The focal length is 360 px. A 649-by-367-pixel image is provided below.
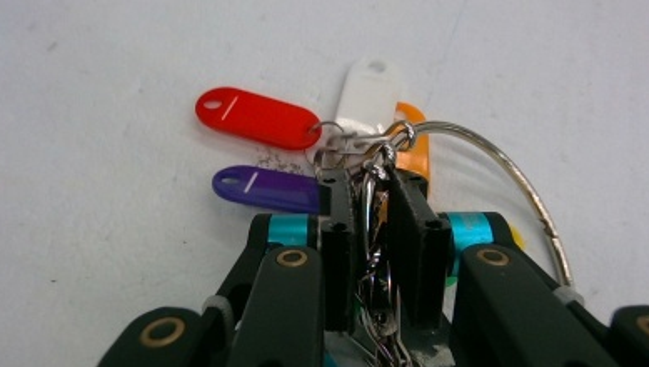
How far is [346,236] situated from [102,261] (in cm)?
8.7

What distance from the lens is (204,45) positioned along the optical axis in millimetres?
152

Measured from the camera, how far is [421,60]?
15.7 centimetres

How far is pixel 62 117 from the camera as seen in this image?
13.6 centimetres

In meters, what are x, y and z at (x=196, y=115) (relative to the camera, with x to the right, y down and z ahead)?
(-0.049, -0.026, 0.139)

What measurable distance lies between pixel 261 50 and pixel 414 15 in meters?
0.073

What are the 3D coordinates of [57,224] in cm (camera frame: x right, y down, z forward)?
(-8.8, 1.4, 12.1)

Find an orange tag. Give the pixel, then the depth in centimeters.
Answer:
(416,150), 13.1 centimeters

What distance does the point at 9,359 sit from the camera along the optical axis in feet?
0.345

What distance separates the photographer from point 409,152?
0.127 metres

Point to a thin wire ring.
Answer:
(513, 175)

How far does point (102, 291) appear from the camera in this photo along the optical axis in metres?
0.114

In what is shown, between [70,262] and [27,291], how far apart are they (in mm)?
14

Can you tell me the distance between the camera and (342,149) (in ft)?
0.426

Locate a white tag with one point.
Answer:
(367, 90)

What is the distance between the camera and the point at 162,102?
0.462 ft

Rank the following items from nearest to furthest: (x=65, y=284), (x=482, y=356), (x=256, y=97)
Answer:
(x=482, y=356), (x=65, y=284), (x=256, y=97)

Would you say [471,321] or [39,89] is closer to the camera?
[471,321]

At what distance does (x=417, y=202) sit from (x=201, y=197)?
0.077 metres

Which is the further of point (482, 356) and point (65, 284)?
point (65, 284)
